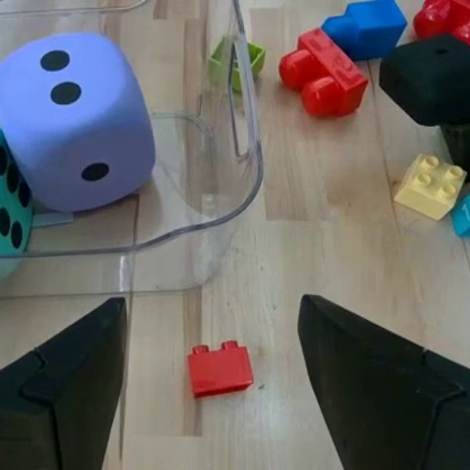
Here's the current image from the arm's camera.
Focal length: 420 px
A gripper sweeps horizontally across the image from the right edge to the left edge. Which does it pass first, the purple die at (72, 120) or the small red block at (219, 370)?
the small red block

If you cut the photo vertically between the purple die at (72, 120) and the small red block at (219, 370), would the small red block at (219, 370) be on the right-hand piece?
yes

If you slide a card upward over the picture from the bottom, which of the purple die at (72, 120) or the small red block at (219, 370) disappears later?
the purple die

